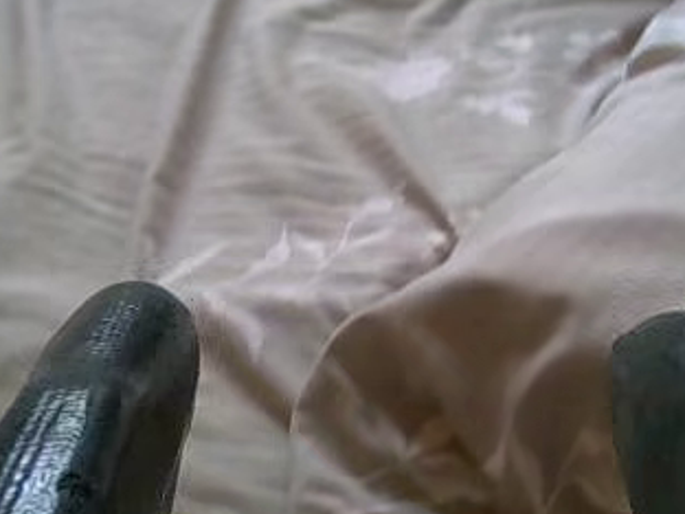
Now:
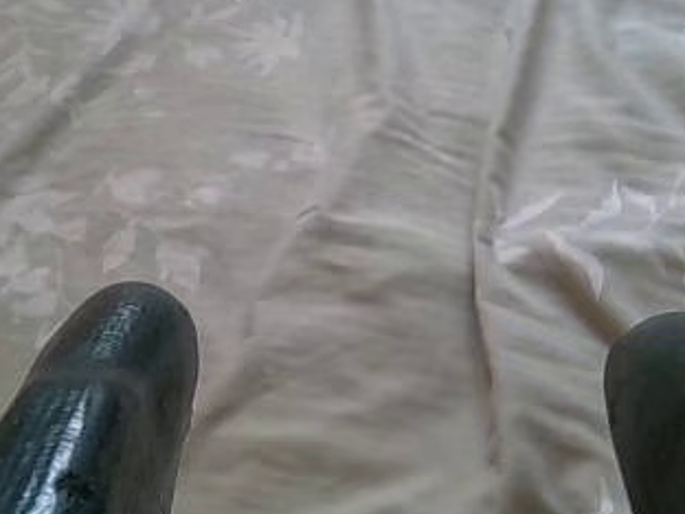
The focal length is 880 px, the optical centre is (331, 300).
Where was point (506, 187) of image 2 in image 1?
[162, 239]
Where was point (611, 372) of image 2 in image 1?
on the gripper
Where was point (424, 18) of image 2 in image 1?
[86, 53]
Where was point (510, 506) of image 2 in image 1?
out of view
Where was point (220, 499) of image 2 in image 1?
out of view
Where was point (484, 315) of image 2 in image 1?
hidden
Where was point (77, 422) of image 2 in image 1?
on the gripper
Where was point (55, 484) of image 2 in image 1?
on the gripper
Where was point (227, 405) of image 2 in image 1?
out of view
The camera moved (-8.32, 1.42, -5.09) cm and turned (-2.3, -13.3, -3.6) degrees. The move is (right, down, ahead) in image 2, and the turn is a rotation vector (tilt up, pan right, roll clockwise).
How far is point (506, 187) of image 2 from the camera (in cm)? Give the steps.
In image 1: (162, 239)
Lens distortion: small
With the camera's turn undone = (162, 239) rotated by (2.3, 13.3, 3.6) degrees = (373, 201)
Disparity in x = 373 - 506 = -133 px
Pixels from centre = 373 - 331 = 42 px
Depth = (focal length * move right - pixels from centre * move ahead) / disparity = (880 * (-8.32) - 42 * (-5.09)) / (-133) = (-7321.6 - (-213.78)) / (-133) = -7107.82 / (-133) = 53.4 cm
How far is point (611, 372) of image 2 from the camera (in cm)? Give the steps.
In image 1: it moves with the camera, so can't triangulate
Estimated depth: about 10.5 cm
